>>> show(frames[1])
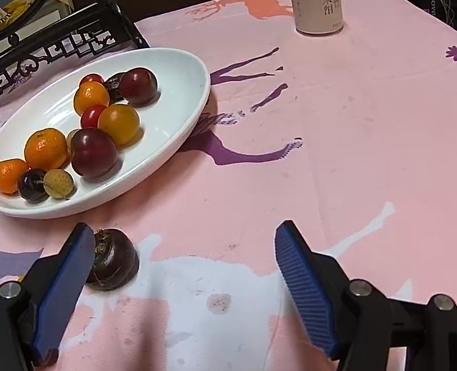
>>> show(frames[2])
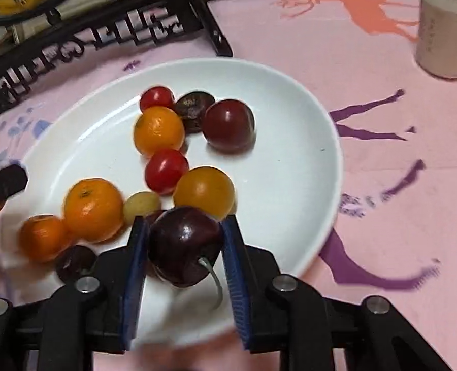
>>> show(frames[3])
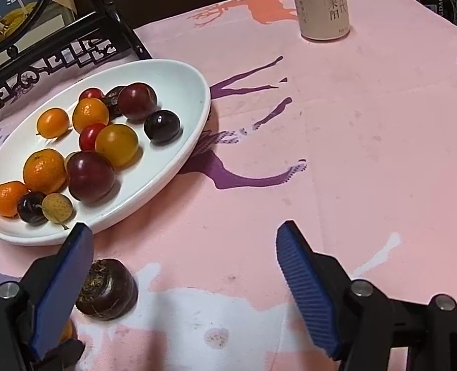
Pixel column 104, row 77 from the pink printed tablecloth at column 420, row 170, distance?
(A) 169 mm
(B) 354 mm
(B)
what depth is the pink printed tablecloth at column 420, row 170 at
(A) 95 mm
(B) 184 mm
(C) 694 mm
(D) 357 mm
(B)
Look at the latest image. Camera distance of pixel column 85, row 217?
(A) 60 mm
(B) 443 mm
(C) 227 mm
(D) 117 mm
(C)
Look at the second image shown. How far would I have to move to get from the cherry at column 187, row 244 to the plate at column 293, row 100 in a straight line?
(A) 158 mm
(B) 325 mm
(A)
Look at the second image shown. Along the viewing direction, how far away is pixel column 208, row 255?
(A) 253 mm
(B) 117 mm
(B)
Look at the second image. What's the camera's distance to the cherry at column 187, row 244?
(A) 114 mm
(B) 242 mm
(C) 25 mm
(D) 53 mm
(A)
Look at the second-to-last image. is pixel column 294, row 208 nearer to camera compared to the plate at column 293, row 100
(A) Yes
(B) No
(A)
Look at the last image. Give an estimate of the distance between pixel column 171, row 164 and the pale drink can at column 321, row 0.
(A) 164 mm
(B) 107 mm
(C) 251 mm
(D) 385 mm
(C)
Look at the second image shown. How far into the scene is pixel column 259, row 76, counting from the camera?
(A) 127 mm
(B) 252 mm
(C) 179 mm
(B)
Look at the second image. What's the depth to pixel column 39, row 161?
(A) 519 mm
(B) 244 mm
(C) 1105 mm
(B)
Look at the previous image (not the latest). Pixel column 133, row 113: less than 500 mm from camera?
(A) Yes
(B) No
(A)
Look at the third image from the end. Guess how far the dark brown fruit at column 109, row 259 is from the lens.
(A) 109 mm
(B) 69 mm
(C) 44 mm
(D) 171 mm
(D)
